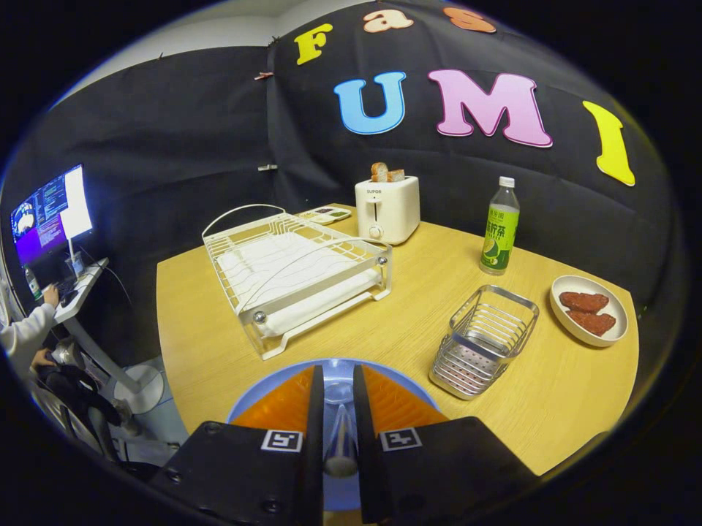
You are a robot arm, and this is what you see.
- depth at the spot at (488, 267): 42.3 centimeters
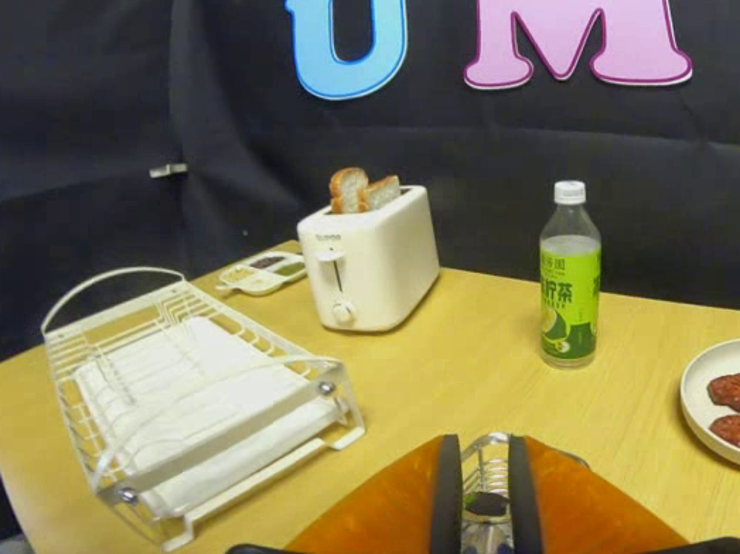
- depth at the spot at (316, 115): 90.1 centimeters
